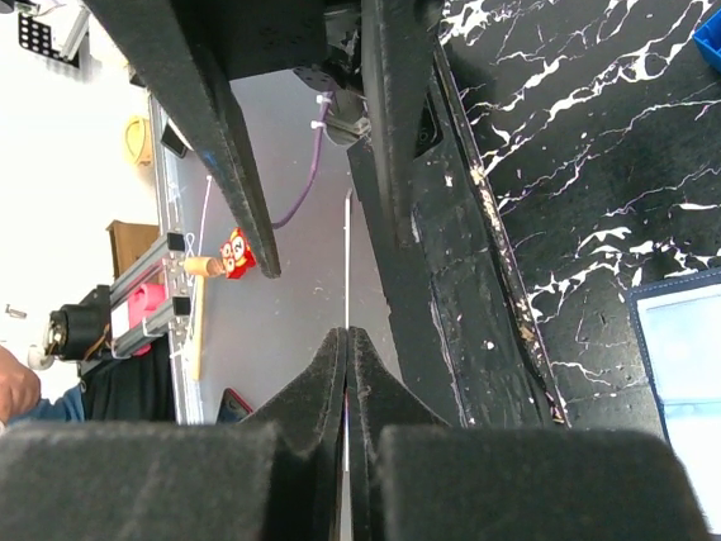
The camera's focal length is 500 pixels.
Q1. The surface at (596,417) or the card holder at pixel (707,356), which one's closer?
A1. The card holder at pixel (707,356).

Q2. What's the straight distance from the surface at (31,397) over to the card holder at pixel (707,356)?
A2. 38.5 inches.

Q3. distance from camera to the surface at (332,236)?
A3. 21.6 inches.

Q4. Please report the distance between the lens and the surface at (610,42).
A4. 14.1 inches.

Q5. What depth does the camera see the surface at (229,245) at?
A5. 26.2 inches.

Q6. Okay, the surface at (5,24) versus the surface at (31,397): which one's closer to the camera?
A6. The surface at (31,397).

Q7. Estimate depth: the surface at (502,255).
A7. 16.0 inches.

